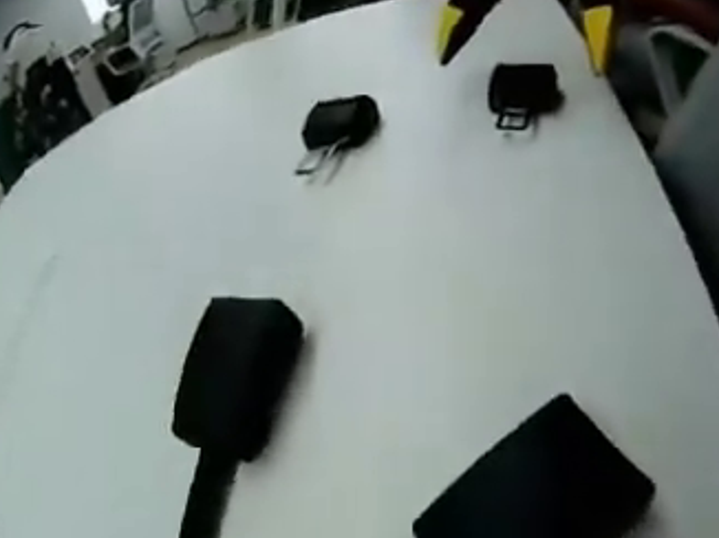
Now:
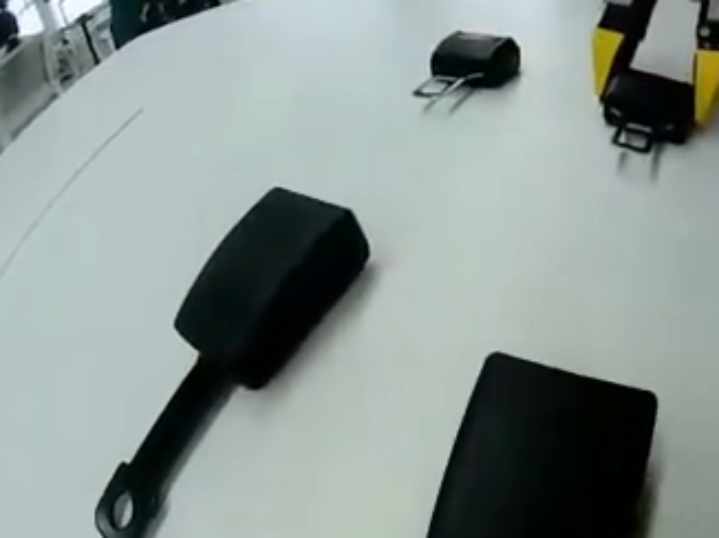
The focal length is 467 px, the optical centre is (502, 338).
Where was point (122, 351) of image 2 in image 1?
[132, 470]
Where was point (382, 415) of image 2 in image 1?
[356, 449]
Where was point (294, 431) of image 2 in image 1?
[295, 483]
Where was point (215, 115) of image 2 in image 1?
[130, 238]
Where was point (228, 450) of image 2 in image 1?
[250, 516]
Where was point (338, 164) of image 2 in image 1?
[253, 255]
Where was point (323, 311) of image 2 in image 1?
[284, 384]
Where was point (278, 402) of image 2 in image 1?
[275, 466]
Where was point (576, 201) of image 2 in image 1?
[455, 227]
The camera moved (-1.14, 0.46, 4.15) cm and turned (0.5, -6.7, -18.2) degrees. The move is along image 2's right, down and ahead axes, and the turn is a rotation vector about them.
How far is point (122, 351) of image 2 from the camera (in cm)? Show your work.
In image 1: (132, 470)
Lens distortion: too large to triangulate
Depth by eye ~ 15.9 cm
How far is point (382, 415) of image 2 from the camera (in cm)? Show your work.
In image 1: (356, 449)
Lens distortion: too large to triangulate
Depth by eye ~ 14.7 cm
